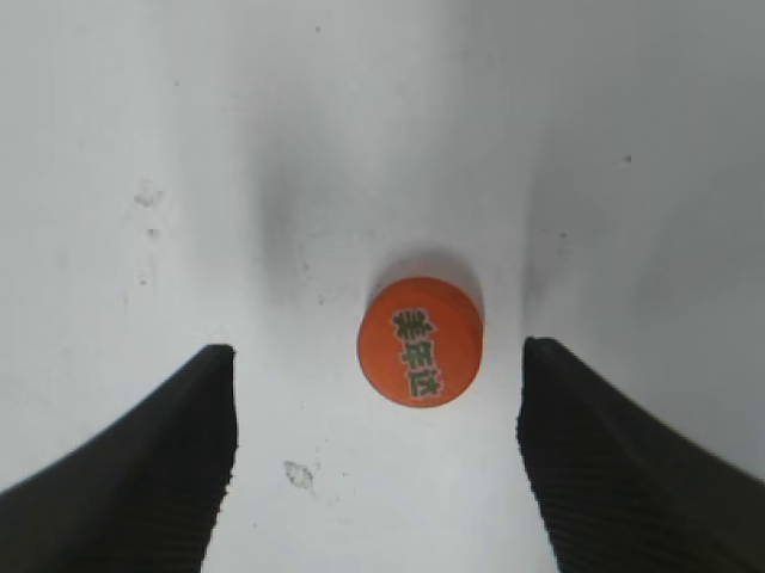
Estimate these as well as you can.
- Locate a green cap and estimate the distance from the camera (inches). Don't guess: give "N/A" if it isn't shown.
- N/A
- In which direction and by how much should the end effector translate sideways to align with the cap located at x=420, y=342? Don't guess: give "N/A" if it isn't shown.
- 0.3 inches right
